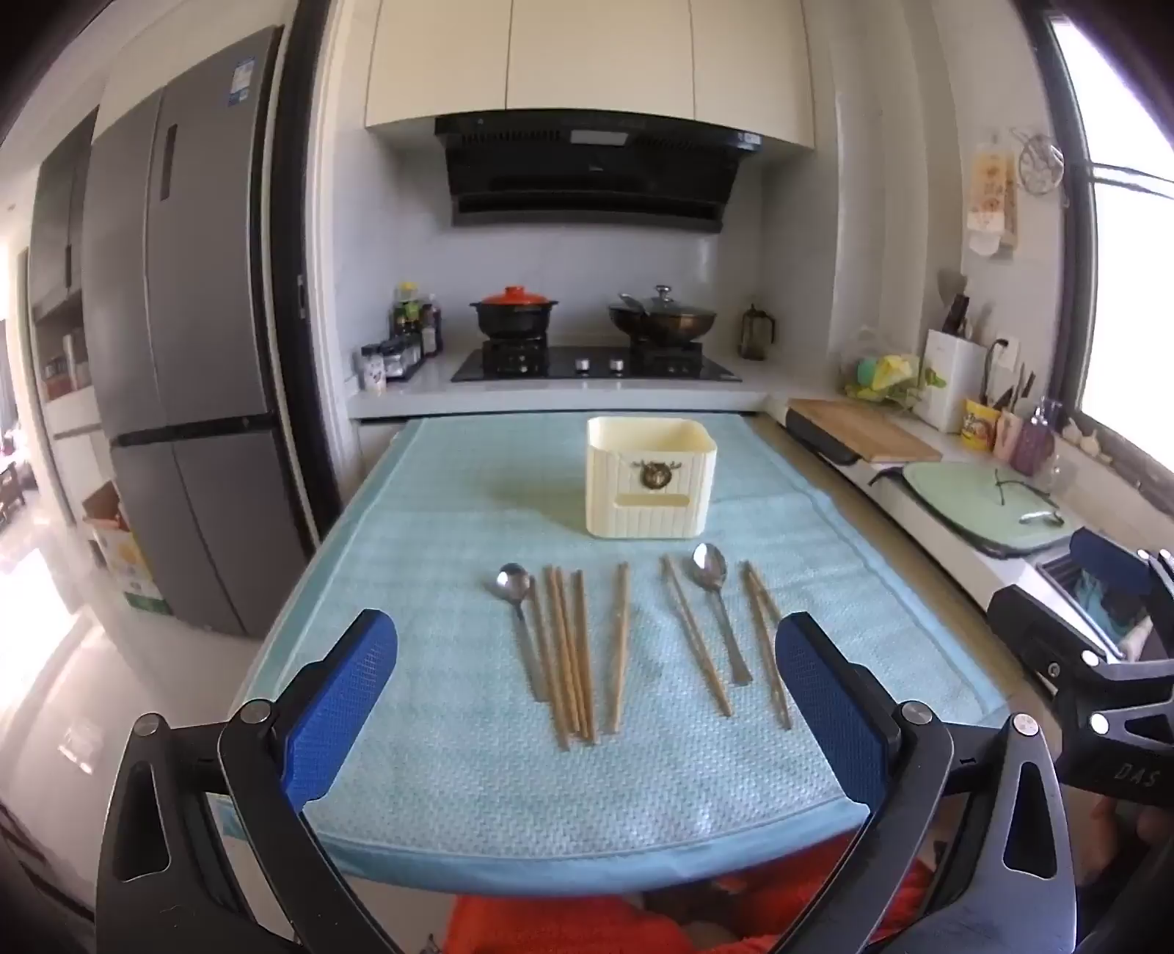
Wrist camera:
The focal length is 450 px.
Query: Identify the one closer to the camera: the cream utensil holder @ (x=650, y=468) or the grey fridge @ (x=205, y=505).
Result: Looks like the cream utensil holder.
